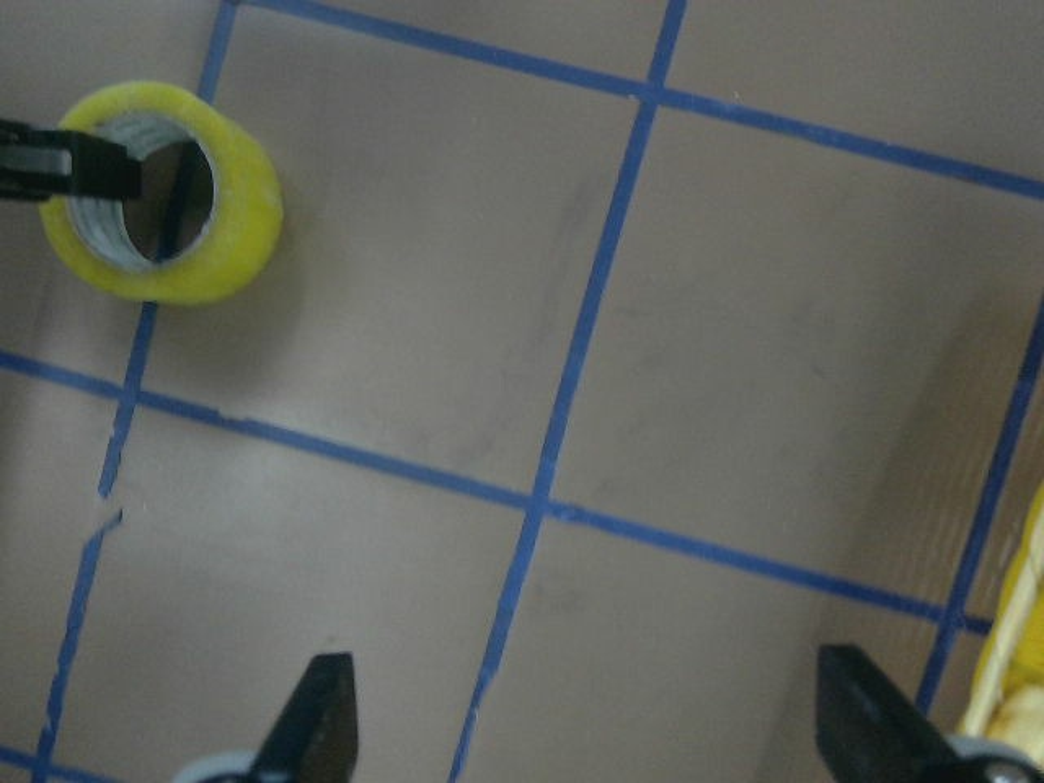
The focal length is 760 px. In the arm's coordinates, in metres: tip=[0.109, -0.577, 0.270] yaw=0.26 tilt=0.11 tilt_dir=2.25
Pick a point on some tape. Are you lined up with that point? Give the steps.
Tape: at (147, 115)
Going straight down, the gripper lands at: (573, 495)
Offset right in the image ~ -0.215 m
Offset up in the image ~ 0.206 m
Image right, in the arm's axes = (cos(yaw), sin(yaw)) = (cos(0.26), sin(0.26)) = (0.966, 0.257)
Image up, in the arm's axes = (-sin(yaw), cos(yaw)) = (-0.257, 0.966)
Move = offset right * image right + offset up * image up = -0.215 * (0.966, 0.257) + 0.206 * (-0.257, 0.966) = (-0.261, 0.144) m
Target = tip + move = (0.109, -0.577) + (-0.261, 0.144) = (-0.152, -0.433) m
Distance to move = sqrt((-0.261)**2 + 0.144**2) = 0.298 m
Lined up (within 0.02 m)? 0.298 >= 0.02, so no
